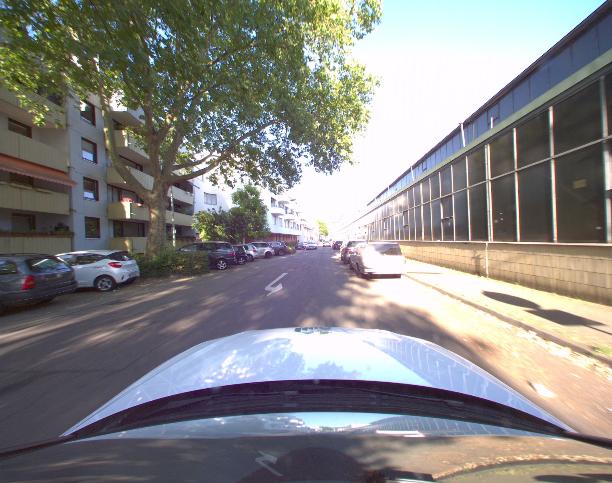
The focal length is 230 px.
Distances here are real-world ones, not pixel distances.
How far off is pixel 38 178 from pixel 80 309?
15.4 metres

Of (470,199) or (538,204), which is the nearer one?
(538,204)

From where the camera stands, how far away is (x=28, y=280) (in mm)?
5875

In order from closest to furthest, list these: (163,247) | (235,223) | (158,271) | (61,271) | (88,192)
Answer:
(61,271)
(158,271)
(163,247)
(88,192)
(235,223)

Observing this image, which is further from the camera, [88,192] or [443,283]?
[88,192]

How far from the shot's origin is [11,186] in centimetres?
1222

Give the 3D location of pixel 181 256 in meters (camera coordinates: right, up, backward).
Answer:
(-6.24, -0.73, -11.68)

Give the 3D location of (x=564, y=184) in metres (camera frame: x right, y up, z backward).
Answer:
(5.65, 1.23, -4.89)

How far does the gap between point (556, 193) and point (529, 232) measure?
1.09m

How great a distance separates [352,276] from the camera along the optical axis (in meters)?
9.33

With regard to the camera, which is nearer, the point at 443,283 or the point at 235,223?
the point at 443,283

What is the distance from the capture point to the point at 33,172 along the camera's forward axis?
506 inches

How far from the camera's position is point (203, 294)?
7140 millimetres

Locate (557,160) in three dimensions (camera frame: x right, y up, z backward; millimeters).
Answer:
(5557, 1774, -4959)

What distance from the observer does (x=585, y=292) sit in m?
4.47

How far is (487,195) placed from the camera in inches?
283

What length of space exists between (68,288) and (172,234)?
38.5 feet

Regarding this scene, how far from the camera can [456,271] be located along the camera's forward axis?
8.56 meters

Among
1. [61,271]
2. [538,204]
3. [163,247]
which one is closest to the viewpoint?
[538,204]

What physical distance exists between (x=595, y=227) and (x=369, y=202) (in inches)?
2001

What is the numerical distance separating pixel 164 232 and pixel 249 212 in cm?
1664

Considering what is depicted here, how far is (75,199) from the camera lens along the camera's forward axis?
15652 mm

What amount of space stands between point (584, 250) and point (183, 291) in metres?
10.4
